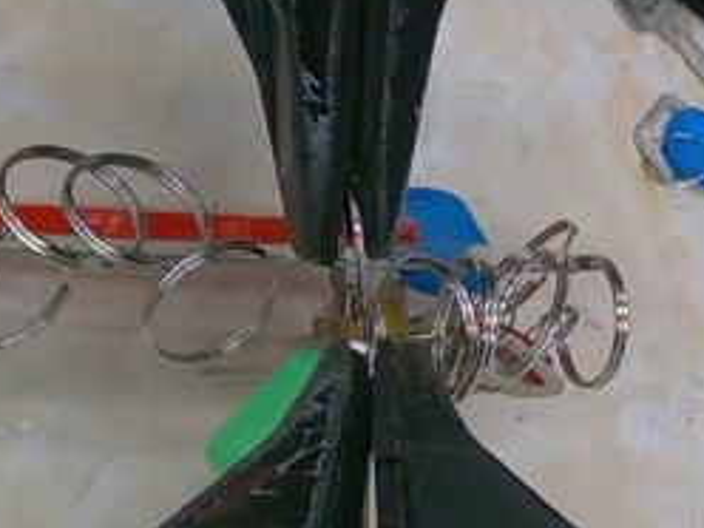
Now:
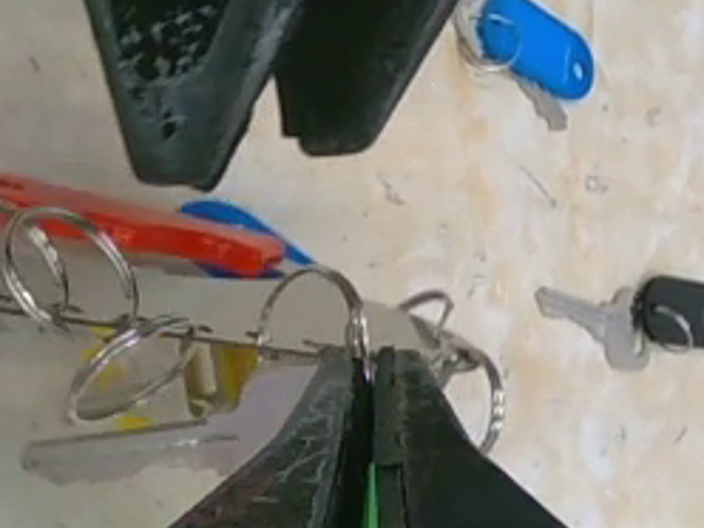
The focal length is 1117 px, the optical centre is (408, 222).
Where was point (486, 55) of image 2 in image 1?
[675, 173]
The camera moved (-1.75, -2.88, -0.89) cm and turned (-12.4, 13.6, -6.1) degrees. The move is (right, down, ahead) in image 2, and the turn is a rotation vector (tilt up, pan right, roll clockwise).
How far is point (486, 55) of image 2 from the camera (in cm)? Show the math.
In image 1: (675, 173)
Lens distortion: small
Corrected for the turn = (675, 173) rotated by (12.4, -13.6, 6.1) degrees = (425, -56)
Parallax in y = -56 - 55 = -111 px
Pixels from centre = -56 - 222 = -278 px
Depth = (focal length * move down - pixels from centre * move ahead) / parallax = (1117 * (-2.88) - (-278) * (-0.89)) / (-111) = (-3216.96 - 247.42) / (-111) = -3464.38 / (-111) = 31.2 cm
